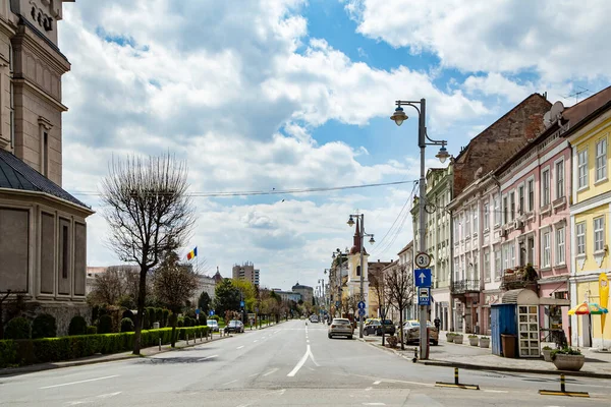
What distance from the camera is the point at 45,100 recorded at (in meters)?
43.0

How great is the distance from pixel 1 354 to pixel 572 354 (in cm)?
1988

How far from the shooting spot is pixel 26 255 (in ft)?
111

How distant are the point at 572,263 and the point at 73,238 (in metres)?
26.4

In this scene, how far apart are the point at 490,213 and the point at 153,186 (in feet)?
85.7

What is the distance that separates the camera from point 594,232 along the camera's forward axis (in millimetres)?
34000

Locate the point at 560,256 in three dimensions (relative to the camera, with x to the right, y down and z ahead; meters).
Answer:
(13.72, 2.88, 38.59)

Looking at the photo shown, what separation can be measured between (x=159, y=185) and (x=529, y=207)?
22414 mm

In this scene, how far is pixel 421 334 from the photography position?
26.8 metres

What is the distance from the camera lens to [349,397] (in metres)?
15.1

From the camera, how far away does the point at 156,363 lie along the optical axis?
28219 mm

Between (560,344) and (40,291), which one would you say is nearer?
(560,344)

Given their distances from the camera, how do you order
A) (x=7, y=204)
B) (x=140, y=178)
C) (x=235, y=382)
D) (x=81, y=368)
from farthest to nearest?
(x=140, y=178) → (x=7, y=204) → (x=81, y=368) → (x=235, y=382)

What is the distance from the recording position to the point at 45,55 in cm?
4275

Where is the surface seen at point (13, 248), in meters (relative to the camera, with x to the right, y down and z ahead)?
(-13.59, 2.11, 33.41)

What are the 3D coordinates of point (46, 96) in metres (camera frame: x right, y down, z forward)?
(-15.42, -6.39, 42.69)

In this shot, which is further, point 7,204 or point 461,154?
point 461,154

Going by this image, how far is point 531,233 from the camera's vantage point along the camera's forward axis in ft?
143

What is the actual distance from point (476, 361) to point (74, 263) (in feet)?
76.4

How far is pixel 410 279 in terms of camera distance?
184 ft

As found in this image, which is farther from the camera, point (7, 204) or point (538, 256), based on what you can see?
point (538, 256)

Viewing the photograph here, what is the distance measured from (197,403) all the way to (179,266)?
46.0 m

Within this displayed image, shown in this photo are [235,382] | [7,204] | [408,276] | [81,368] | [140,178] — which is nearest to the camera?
[235,382]
